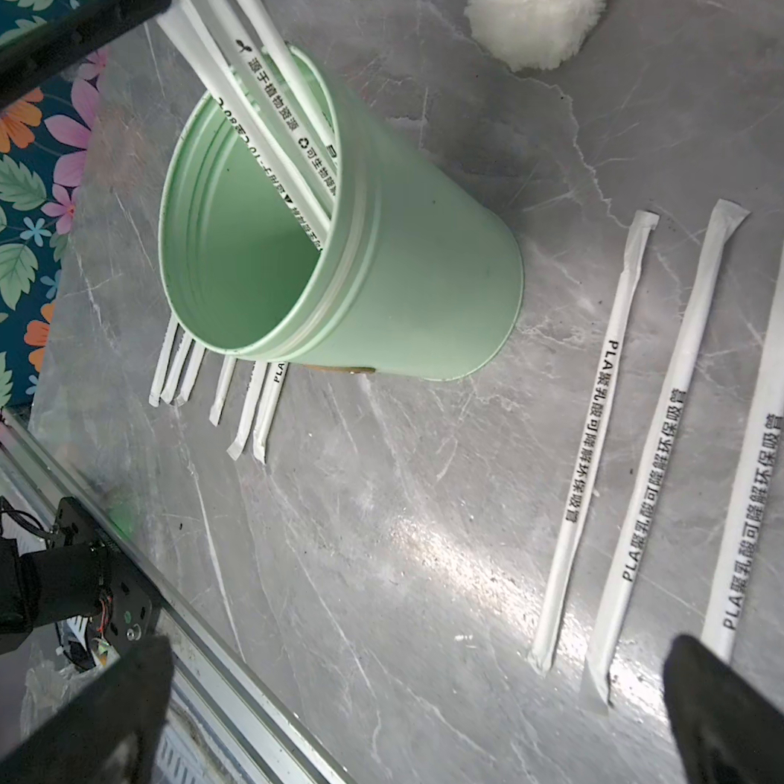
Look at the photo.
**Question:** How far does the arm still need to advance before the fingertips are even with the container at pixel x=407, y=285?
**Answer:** Estimated 130 mm.

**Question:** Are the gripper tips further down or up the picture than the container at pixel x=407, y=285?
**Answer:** The gripper tips are further down in the picture.

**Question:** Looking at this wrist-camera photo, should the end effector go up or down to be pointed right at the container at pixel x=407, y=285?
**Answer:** Move the hand up.

